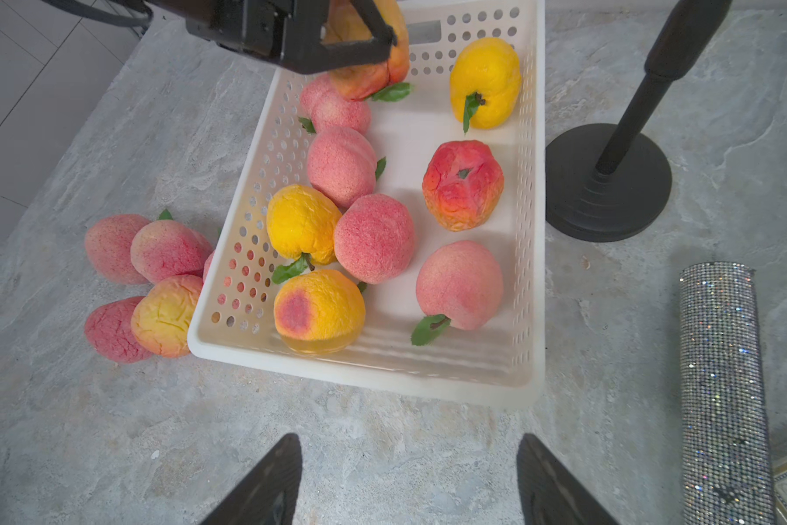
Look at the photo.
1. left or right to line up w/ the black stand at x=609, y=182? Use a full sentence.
The lateral correction needed for the black stand at x=609, y=182 is to the right.
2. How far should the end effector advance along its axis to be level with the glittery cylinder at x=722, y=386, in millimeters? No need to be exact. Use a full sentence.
The fingertips would draw even with the glittery cylinder at x=722, y=386 after a forward move of 79 millimeters.
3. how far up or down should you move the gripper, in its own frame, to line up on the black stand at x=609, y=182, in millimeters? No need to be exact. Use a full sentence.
The up/down move of the end effector in its own frame that lines it up with the black stand at x=609, y=182 is 41 millimeters up.
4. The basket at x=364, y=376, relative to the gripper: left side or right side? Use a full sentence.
To grasp the basket at x=364, y=376, the jaws have to slide left.
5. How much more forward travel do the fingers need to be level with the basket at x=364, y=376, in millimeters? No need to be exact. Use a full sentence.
Counting only the direction the gripper points, the basket at x=364, y=376 is ahead of the jaw tips by 80 millimeters.
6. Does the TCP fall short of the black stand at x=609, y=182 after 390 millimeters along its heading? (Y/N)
N.
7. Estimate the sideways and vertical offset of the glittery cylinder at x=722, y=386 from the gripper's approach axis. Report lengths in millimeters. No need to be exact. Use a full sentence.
To center the glittery cylinder at x=722, y=386 on the tool axis, the gripper moves 201 millimeters to the right and 54 millimeters down.
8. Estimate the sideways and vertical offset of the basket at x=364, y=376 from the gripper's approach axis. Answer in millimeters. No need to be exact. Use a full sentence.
To line the gripper up with the basket at x=364, y=376 in its own frame, it should move 29 millimeters to the left and 50 millimeters down.
